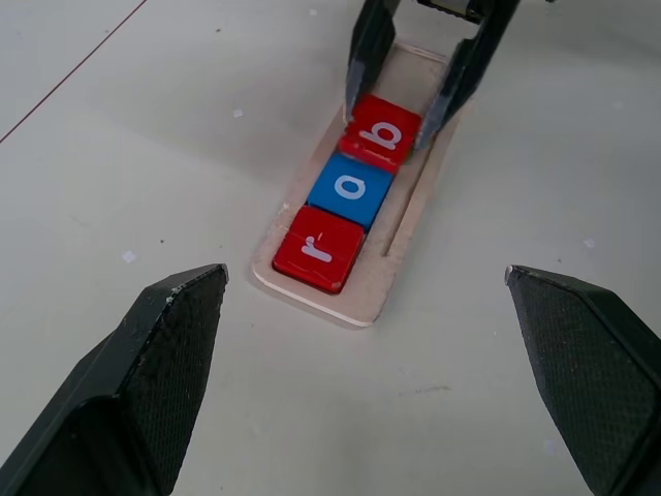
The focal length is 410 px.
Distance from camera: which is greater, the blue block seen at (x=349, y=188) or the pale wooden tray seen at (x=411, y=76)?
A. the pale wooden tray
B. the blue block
A
